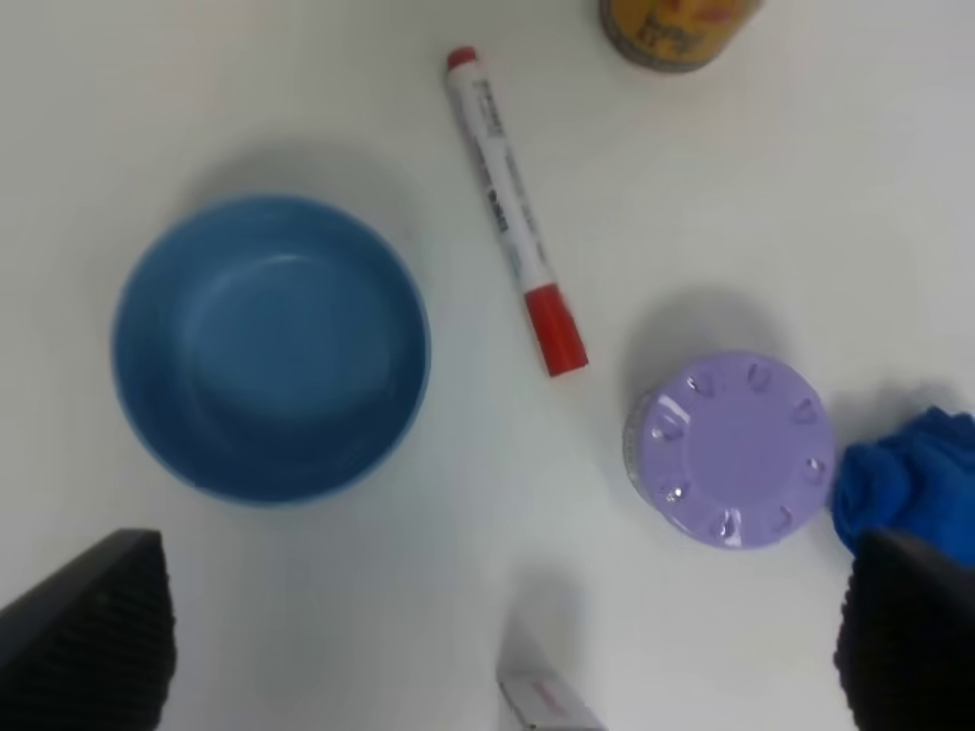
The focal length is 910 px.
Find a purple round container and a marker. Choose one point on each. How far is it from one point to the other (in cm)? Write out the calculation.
Purple round container: at (728, 448), depth ≈ 35.0 cm
Marker: at (564, 351), depth ≈ 36.9 cm
Difference across the image ≈ 7.1 cm
Depth difference = 36.9 − 35.0 = 1.9 cm
Distance = √(difference across the image² + depth difference²) = √(7.1² + 1.9²) = 7.3 cm
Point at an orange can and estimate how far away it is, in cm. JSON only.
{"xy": [661, 34], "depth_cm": 36.2}
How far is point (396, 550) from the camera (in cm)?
37.4
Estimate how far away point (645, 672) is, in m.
0.383
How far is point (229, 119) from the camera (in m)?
0.378
